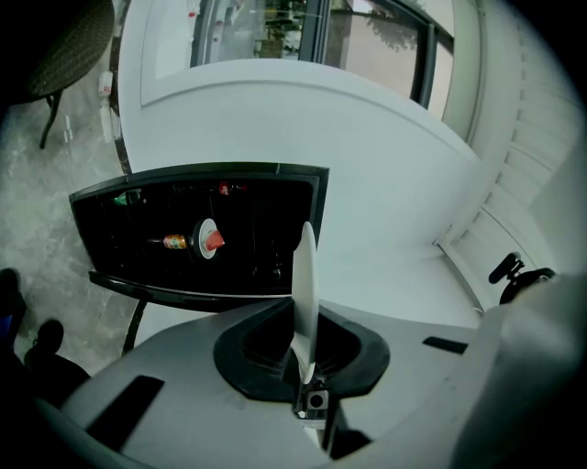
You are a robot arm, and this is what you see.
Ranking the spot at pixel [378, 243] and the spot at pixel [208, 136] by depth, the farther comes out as the spot at pixel [378, 243].
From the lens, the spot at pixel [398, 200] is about 0.762 meters away.
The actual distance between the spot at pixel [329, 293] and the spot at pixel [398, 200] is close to 0.744 meters.
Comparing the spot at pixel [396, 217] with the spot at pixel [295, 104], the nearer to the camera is the spot at pixel [295, 104].
